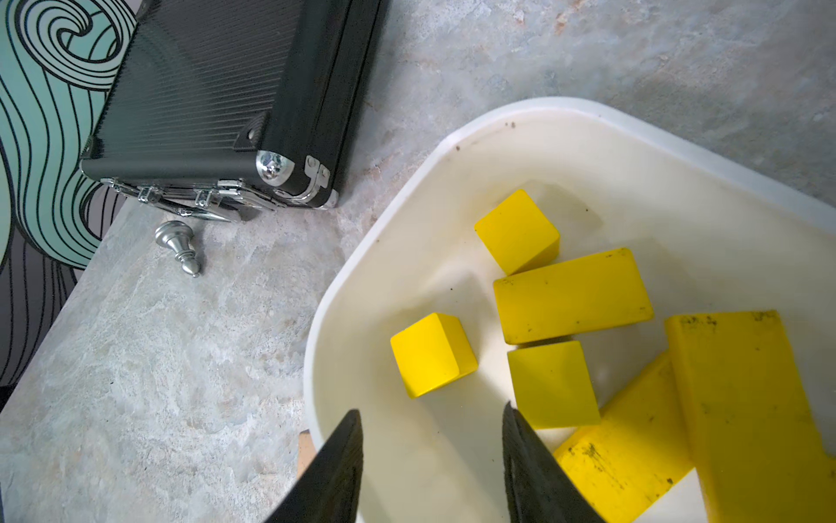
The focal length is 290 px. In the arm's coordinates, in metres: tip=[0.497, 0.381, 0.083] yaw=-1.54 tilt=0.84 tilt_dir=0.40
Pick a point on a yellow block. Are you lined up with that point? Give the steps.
Yellow block: pixel (581, 295)
Where the gripper would land, going straight down: (475, 399)
Offset right in the picture: about 0.053 m
Offset up in the picture: about 0.043 m
Picture right, in the arm's axes = (cos(yaw), sin(yaw)) = (cos(-1.54), sin(-1.54)) = (0.031, -1.000)
Picture up, in the arm's axes = (-sin(yaw), cos(yaw)) = (1.000, 0.031)
Move = offset right * picture right + offset up * picture up = 0.053 * (0.031, -1.000) + 0.043 * (1.000, 0.031) = (0.045, -0.052) m
Target = tip + move = (0.497, 0.381) + (0.045, -0.052) = (0.542, 0.329) m
Distance to move = sqrt(0.045^2 + (-0.052)^2) = 0.069 m
Lined up (within 0.02 m)? 0.069 >= 0.02, so no
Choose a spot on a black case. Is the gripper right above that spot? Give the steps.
Black case: pixel (222, 127)
Where the gripper would land, going straight down: (475, 399)
Offset right in the picture: about -0.158 m
Offset up in the picture: about 0.162 m
Picture right, in the arm's axes = (cos(yaw), sin(yaw)) = (cos(-1.54), sin(-1.54)) = (0.031, -1.000)
Picture up, in the arm's axes = (-sin(yaw), cos(yaw)) = (1.000, 0.031)
Move = offset right * picture right + offset up * picture up = -0.158 * (0.031, -1.000) + 0.162 * (1.000, 0.031) = (0.157, 0.163) m
Target = tip + move = (0.497, 0.381) + (0.157, 0.163) = (0.654, 0.544) m
Distance to move = sqrt(0.157^2 + 0.163^2) = 0.226 m
Lined up (within 0.02 m)? 0.226 >= 0.02, so no
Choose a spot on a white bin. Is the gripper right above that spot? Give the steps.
White bin: pixel (729, 240)
Where the gripper would land, going straight down: (475, 399)
Offset right in the picture: about 0.099 m
Offset up in the picture: about 0.056 m
Picture right, in the arm's axes = (cos(yaw), sin(yaw)) = (cos(-1.54), sin(-1.54)) = (0.031, -1.000)
Picture up, in the arm's axes = (-sin(yaw), cos(yaw)) = (1.000, 0.031)
Move = offset right * picture right + offset up * picture up = 0.099 * (0.031, -1.000) + 0.056 * (1.000, 0.031) = (0.059, -0.097) m
Target = tip + move = (0.497, 0.381) + (0.059, -0.097) = (0.556, 0.284) m
Distance to move = sqrt(0.059^2 + (-0.097)^2) = 0.114 m
Lined up (within 0.02 m)? 0.114 >= 0.02, so no
